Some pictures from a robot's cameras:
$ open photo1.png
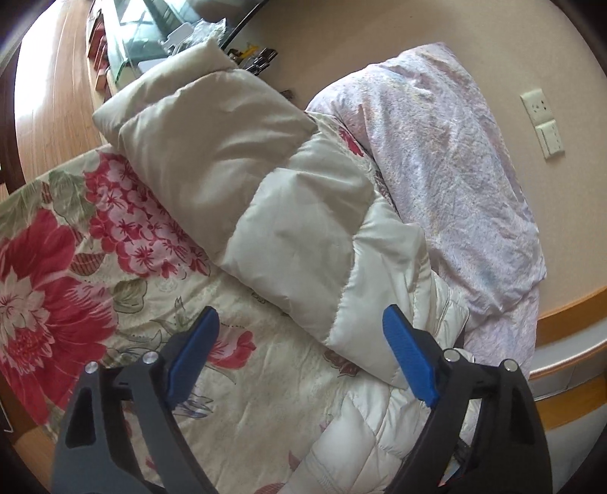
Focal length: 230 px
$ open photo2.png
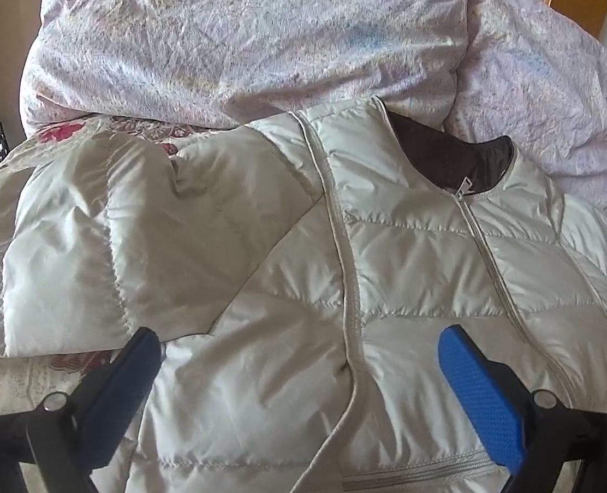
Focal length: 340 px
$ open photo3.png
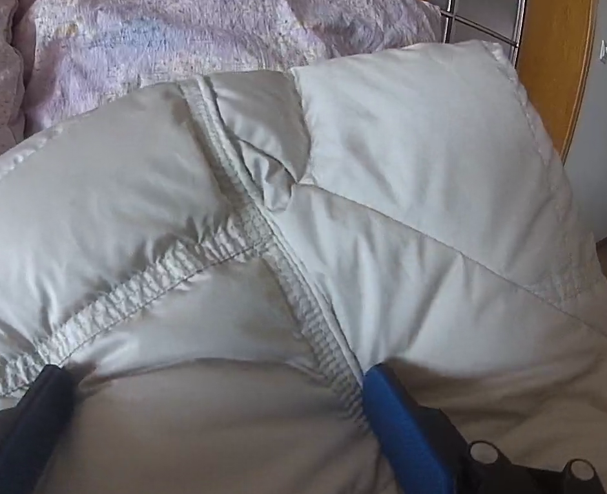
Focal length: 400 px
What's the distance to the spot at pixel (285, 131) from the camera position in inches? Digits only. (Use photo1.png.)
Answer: 6.8
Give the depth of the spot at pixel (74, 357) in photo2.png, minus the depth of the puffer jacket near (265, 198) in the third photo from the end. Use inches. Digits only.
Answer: 0.9
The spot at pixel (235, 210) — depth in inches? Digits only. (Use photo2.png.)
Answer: 9.8
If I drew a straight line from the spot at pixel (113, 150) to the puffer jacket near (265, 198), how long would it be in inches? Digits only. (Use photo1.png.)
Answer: 4.5
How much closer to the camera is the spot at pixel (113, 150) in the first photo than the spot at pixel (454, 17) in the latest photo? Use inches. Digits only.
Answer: 36.3
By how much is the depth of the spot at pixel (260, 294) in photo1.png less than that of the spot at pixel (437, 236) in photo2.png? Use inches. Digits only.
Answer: 5.2
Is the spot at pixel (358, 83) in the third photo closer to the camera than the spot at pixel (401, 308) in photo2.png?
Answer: yes
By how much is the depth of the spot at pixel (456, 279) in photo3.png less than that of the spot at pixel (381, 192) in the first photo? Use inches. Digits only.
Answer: 10.8
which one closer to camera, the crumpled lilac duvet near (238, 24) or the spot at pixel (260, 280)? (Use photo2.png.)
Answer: spot at pixel (260, 280)
